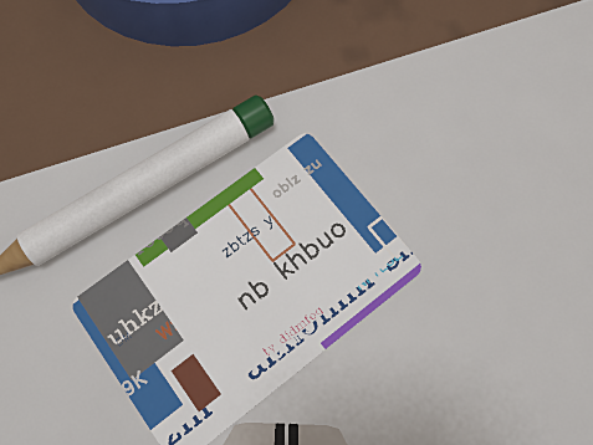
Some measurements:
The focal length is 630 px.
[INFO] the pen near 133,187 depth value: 6.9 in.
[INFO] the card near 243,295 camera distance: 7.0 in.
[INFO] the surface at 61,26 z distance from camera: 8.0 in.
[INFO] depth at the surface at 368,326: 6.9 in.
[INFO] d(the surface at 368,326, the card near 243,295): 1.4 in.
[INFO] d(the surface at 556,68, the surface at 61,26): 6.3 in.
